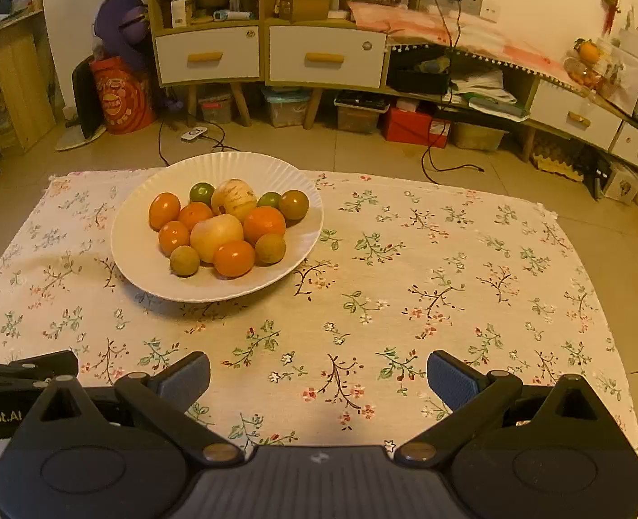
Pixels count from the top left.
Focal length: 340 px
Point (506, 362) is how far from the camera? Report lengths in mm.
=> It's about 252 mm away.
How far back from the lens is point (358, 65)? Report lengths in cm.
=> Maybe 92 cm.
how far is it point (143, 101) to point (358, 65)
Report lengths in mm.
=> That's roughly 844 mm.
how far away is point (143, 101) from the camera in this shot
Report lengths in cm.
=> It's roughly 110 cm from the lens.
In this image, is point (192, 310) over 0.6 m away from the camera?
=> no
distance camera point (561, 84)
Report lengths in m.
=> Close to 0.82 m.
